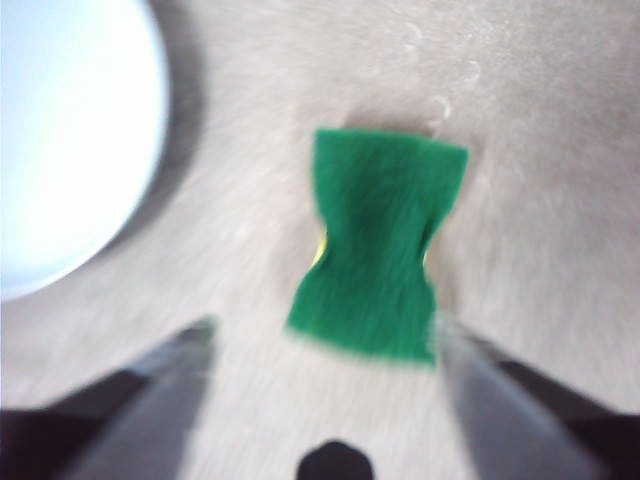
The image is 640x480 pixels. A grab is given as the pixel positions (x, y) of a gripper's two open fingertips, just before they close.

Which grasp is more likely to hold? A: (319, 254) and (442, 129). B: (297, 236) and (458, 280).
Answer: B

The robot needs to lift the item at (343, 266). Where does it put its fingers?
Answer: [[299, 234], [455, 258]]

